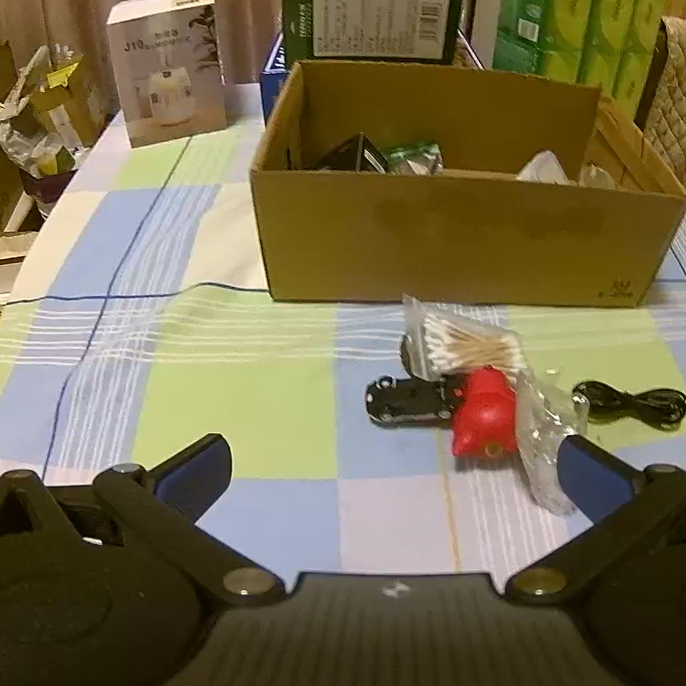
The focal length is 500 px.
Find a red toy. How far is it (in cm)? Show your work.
Location: (484, 420)
Opposite edges: (455, 413), (515, 413)
Span in pixels = 515 − 455 = 60 px
True span ≈ 3.8 cm
Distance = focal length × true span ÷ span in pixels = 500 × 3.8 ÷ 60 = 31.7 cm
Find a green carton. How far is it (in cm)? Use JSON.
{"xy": [373, 20], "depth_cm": 48.9}
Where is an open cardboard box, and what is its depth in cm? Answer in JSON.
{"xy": [463, 244], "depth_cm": 36.5}
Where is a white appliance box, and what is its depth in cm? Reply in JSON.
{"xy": [166, 74], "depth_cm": 50.7}
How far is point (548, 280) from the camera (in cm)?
39.8
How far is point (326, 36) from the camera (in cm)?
49.8
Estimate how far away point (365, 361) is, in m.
0.377
